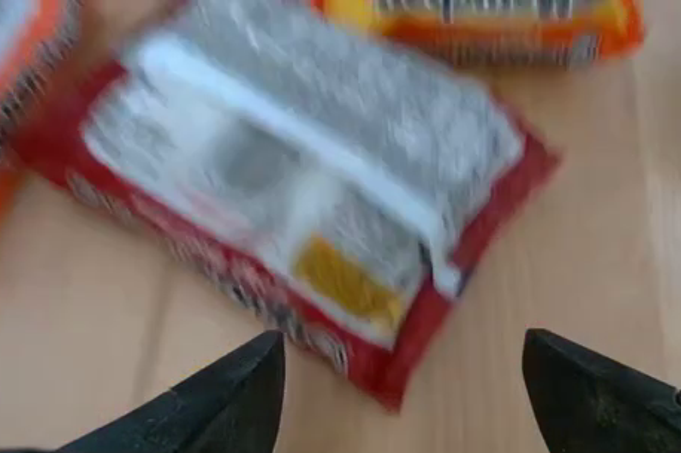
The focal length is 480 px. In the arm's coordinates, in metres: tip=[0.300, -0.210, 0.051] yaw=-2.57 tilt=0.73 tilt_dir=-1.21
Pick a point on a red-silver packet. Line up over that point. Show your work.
Red-silver packet: pixel (326, 168)
Where the gripper would land: (365, 386)
Error right in the picture ≈ -0.018 m
Error up in the picture ≈ 0.061 m
Picture right, in the arm's axes = (cos(yaw), sin(yaw)) = (cos(-2.57), sin(-2.57)) = (-0.841, -0.541)
Picture up, in the arm's axes = (-sin(yaw), cos(yaw)) = (0.541, -0.841)
Move = error right * picture right + error up * picture up = -0.018 * (-0.841, -0.541) + 0.061 * (0.541, -0.841) = (0.048, -0.042) m
Goal = tip + move = (0.300, -0.210) + (0.048, -0.042) = (0.348, -0.252) m
Distance to move = sqrt(0.048^2 + (-0.042)^2) = 0.064 m
Lined up already (within 0.02 m)? 0.064 >= 0.02, so no
